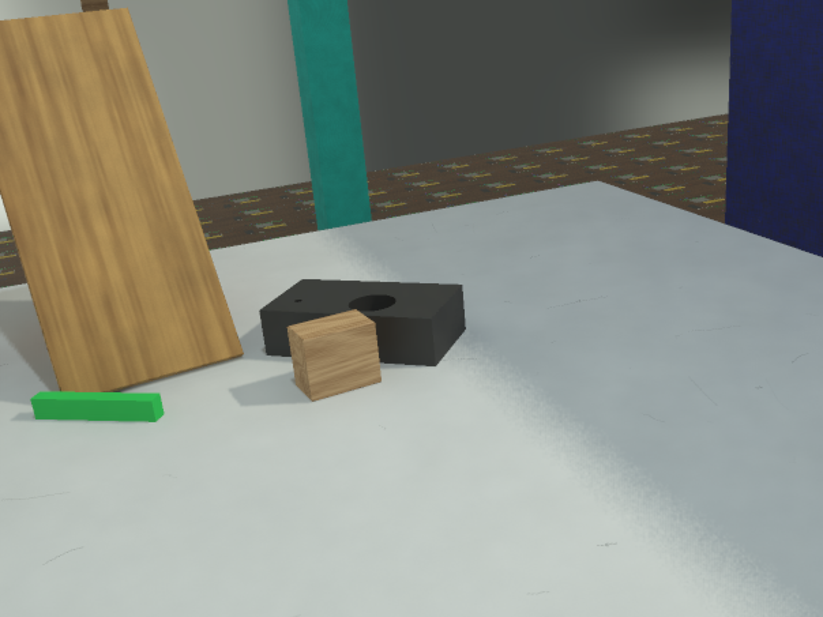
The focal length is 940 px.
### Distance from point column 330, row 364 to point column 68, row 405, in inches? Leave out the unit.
6

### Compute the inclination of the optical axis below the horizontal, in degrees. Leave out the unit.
20

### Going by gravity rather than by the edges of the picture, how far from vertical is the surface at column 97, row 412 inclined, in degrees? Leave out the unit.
0

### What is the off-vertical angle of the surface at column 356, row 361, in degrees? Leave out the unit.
0

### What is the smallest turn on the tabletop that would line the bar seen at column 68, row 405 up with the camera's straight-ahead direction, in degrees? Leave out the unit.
75

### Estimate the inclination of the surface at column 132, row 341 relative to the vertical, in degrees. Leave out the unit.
34

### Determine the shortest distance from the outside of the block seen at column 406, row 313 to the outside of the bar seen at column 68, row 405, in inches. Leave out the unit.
3

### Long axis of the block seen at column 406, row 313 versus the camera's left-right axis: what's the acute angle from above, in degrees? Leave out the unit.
21

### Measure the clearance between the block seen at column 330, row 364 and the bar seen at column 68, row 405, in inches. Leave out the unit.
3

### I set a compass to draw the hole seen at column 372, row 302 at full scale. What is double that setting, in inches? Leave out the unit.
1

